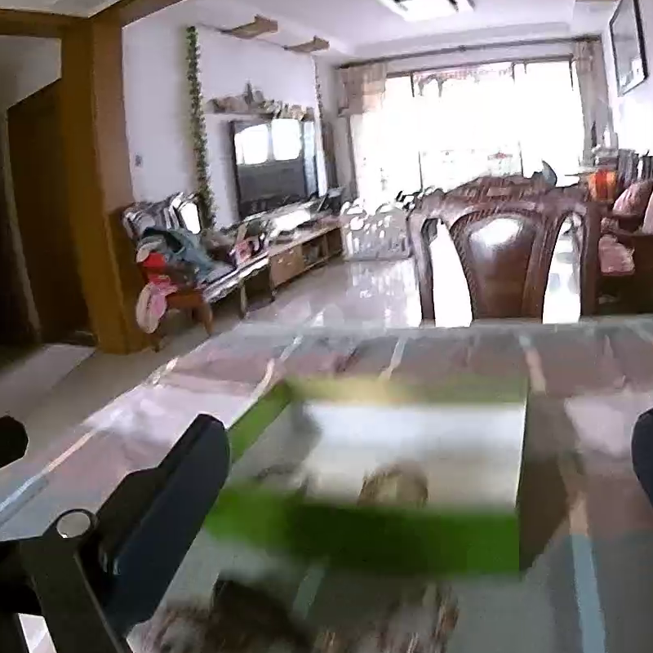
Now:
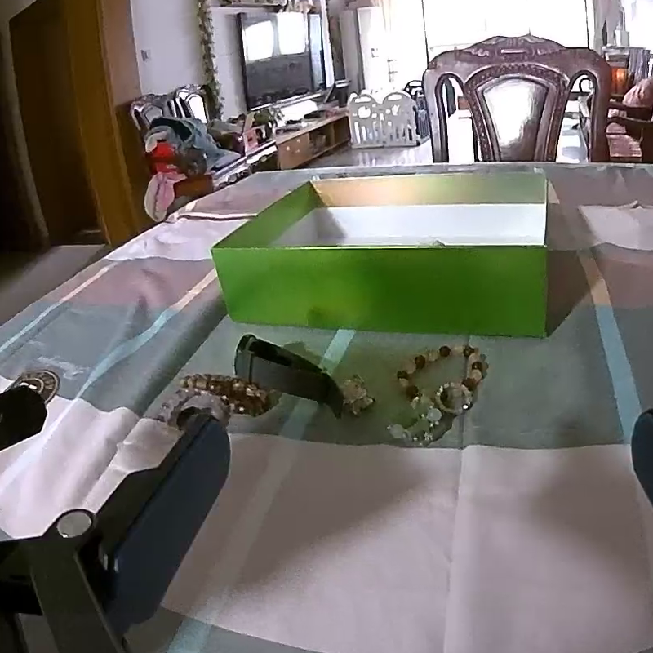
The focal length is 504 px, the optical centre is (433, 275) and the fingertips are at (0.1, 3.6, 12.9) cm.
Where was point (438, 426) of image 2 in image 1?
out of view
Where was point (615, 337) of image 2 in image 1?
[591, 583]
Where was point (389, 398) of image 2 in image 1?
[361, 650]
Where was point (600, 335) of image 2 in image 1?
[575, 581]
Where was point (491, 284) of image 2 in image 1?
[461, 536]
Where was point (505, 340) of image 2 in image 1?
[478, 577]
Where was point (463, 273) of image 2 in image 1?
[432, 531]
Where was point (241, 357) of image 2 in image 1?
[217, 596]
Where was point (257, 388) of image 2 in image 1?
[234, 628]
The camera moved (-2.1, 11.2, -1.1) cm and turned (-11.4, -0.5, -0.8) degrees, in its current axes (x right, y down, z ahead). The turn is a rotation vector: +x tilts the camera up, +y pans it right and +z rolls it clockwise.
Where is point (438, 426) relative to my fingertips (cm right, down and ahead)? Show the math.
Match in image 1: out of view, so can't triangulate
Depth ≈ 29.2 cm
Right of the camera ≈ 0.3 cm
Down from the camera ≈ 9.1 cm
Offset = (right, down, depth) - fingertips = (0.3, 9.1, 29.2) - (0.1, 3.6, 12.9) = (0.2, 5.5, 16.3) cm
Between the fingers? no
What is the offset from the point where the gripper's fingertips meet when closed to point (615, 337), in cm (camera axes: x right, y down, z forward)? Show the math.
Match in image 1: (591, 583)
Lens distortion: too large to triangulate
Depth ≈ 35.7 cm
Right of the camera ≈ 13.6 cm
Down from the camera ≈ 4.7 cm
Offset = (right, down, depth) - fingertips = (13.6, 4.7, 35.7) - (0.1, 3.6, 12.9) = (13.5, 1.1, 22.8) cm
Between the fingers? no
